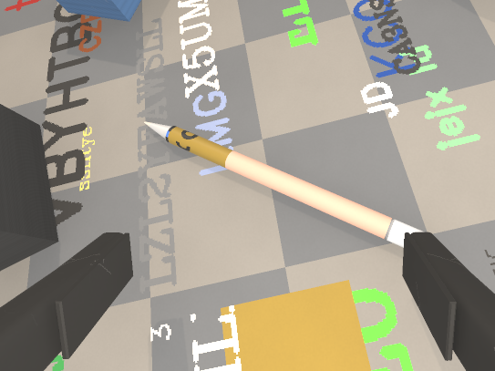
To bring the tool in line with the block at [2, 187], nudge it left.
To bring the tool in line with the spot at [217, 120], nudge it left.
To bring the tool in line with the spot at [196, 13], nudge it left.
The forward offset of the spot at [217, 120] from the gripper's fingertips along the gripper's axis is 5.4 centimeters.
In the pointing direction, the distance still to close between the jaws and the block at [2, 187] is 2.1 centimeters.
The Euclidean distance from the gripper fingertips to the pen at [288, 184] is 3.0 centimeters.
